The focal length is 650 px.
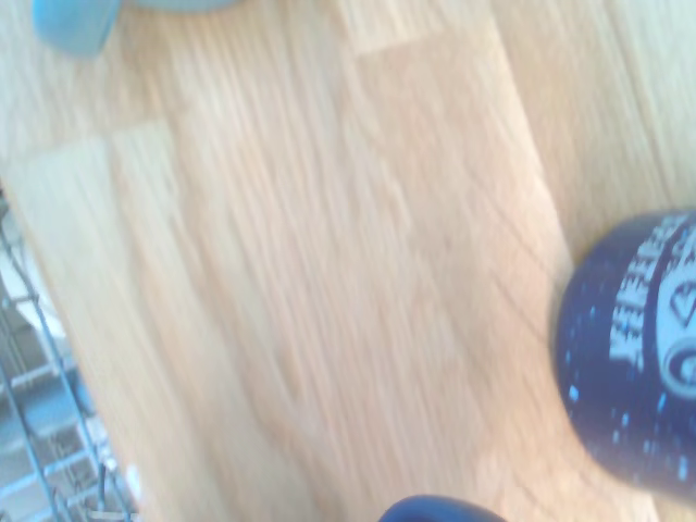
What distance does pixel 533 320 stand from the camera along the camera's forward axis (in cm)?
21.6

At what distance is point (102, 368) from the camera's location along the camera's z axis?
165 millimetres

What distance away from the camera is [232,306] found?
0.178 m

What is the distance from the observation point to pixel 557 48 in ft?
0.732

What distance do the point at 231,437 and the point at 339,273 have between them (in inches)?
2.15

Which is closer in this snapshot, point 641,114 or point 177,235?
point 177,235

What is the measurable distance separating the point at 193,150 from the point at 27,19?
0.162 ft

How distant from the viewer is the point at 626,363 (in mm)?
184

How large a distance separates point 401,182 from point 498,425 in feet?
0.275

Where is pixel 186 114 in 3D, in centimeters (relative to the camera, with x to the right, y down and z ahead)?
(-4.6, -4.0, 17.5)

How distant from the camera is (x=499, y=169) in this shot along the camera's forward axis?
21.3 cm

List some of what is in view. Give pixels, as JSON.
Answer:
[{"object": "mug", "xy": [438, 509]}]

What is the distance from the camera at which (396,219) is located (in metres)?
0.198

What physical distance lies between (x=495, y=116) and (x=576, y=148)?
3.4 centimetres

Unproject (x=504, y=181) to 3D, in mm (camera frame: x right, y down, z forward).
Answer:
(48, -28, 213)

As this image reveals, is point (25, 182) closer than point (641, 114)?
Yes

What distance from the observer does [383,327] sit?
0.641ft
